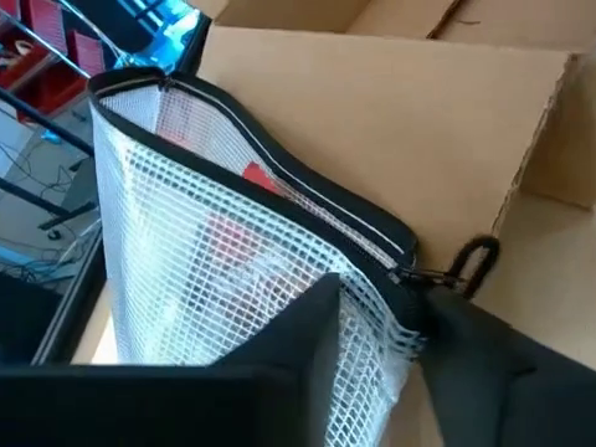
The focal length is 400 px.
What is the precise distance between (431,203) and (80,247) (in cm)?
269.8

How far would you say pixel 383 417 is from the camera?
0.101m

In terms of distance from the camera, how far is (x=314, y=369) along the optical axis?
0.220ft

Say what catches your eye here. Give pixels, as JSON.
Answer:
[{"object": "mesh zipper pouch", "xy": [222, 260]}]

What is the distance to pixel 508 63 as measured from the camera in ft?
0.385

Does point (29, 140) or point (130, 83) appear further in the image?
point (29, 140)

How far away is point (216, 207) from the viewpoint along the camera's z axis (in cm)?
13.0

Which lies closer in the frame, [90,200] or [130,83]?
[130,83]

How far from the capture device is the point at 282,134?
0.628ft

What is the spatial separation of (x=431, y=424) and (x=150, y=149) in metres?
0.154

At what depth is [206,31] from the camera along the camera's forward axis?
0.591 m

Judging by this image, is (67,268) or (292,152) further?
(67,268)

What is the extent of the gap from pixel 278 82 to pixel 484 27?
0.522 feet

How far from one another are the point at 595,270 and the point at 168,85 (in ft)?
0.768

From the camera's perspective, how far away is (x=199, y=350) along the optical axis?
0.475 ft

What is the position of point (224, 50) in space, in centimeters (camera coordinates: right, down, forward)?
(-4.4, -10.4, 24.8)

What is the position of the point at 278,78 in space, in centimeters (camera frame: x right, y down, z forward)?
(-0.9, -7.2, 20.3)

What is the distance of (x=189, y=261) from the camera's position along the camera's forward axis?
0.141 metres
